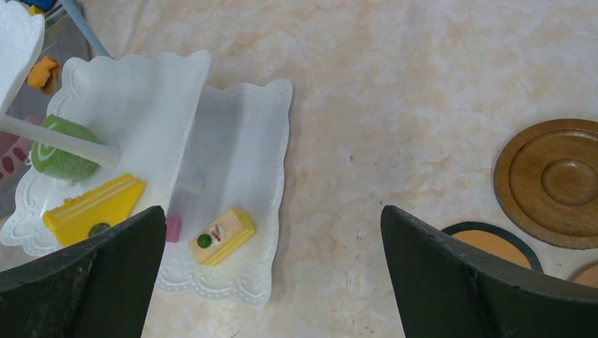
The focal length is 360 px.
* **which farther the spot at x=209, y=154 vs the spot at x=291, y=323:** The spot at x=209, y=154.
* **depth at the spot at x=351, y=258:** 355 mm.
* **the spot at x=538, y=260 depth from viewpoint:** 304 mm.
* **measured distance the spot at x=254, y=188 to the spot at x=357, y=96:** 153 mm.
